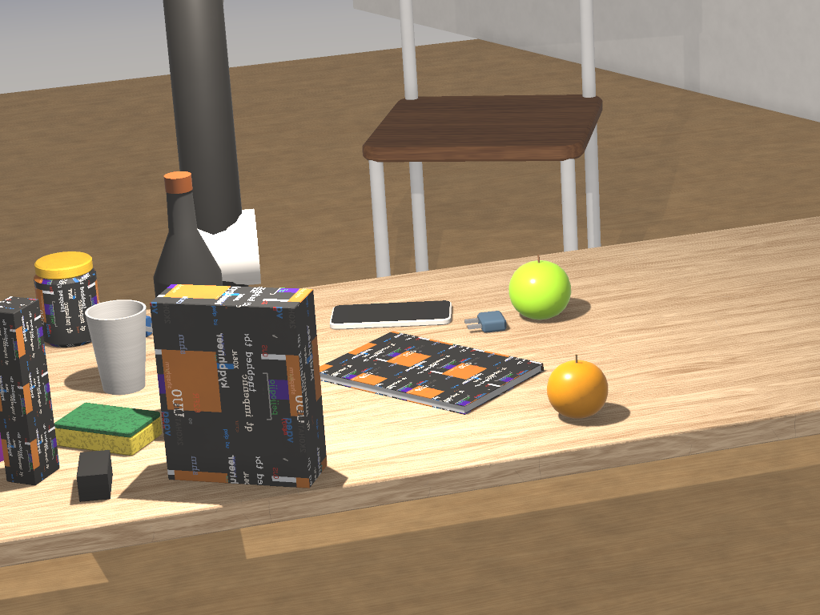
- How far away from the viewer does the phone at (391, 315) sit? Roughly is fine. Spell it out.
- Two hundred seventy-five centimetres.
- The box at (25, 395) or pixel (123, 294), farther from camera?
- Pixel (123, 294).
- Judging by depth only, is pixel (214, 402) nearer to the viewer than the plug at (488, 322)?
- Yes.
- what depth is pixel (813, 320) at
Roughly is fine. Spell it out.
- Two hundred sixty-six centimetres.
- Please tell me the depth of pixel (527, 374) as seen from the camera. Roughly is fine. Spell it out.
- Two hundred fifty-three centimetres.
